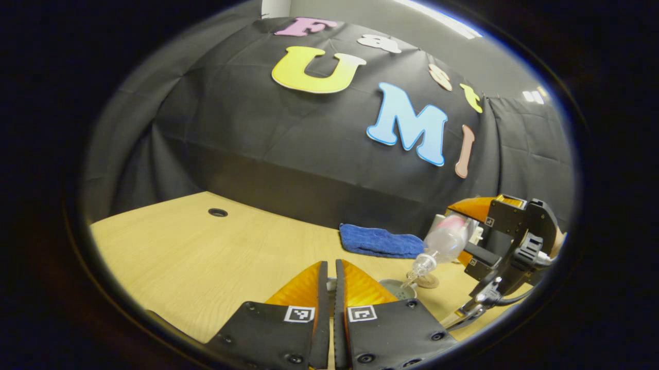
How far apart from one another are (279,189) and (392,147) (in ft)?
1.424

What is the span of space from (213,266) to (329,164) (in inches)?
17.87

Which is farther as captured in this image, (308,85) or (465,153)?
(465,153)

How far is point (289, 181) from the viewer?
1.714ft

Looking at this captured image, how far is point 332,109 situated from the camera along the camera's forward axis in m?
0.502

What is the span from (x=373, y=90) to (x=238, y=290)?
757 millimetres

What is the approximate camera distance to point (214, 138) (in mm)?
443

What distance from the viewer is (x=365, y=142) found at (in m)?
0.540

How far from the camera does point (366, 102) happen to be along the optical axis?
51.9cm

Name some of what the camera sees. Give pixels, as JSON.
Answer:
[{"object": "water bottle", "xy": [443, 244]}]

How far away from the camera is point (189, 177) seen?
0.455 metres

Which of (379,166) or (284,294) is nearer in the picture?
(284,294)

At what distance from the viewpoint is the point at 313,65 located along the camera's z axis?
46.4 cm

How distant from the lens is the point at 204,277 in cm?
14.8

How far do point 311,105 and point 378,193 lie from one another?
42.5 centimetres

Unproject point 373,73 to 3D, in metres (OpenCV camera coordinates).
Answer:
(0.184, -0.559, 0.509)

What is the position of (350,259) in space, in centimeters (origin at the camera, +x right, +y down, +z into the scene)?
(5.1, 19.3, 36.6)

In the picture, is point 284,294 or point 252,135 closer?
point 284,294
